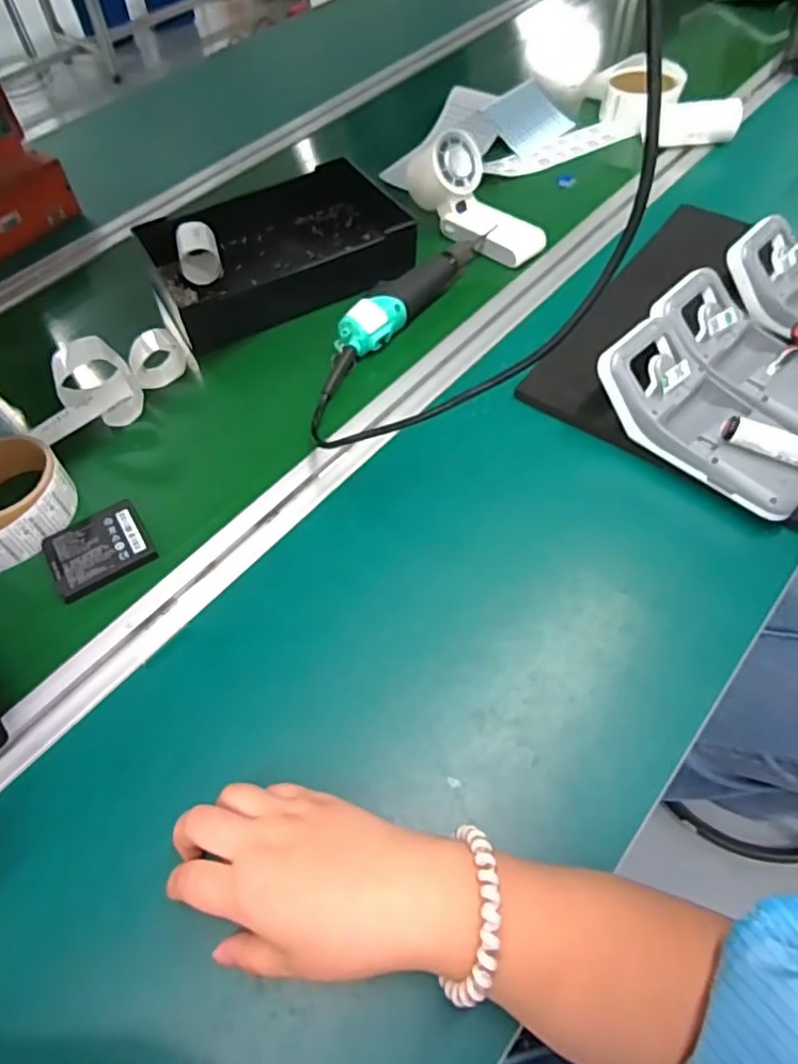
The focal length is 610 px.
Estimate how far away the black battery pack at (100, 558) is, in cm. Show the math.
Edges: (52, 578), (146, 529)
Actual span across the view: about 8.2 cm
Span in the image = sqrt((146 - 52)^2 + (578 - 529)^2) = 106 px
Distance from the camera = focal length * actual span / span in the image = 610 * 8.2 / 106 = 47.2 cm
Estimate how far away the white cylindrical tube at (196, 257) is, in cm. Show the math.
Edges: (190, 221), (204, 286)
Actual span across the view: about 7.1 cm
Span in the image = sqrt((204 - 190)^2 + (286 - 221)^2) = 66 px
Distance from the camera = focal length * actual span / span in the image = 610 * 7.1 / 66 = 65.6 cm
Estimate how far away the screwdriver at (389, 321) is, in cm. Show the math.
Edges: (323, 389), (487, 234)
Actual span across the view: about 21.8 cm
Span in the image = sqrt((487 - 323)^2 + (389 - 234)^2) = 226 px
Distance from the camera = focal length * actual span / span in the image = 610 * 21.8 / 226 = 58.8 cm
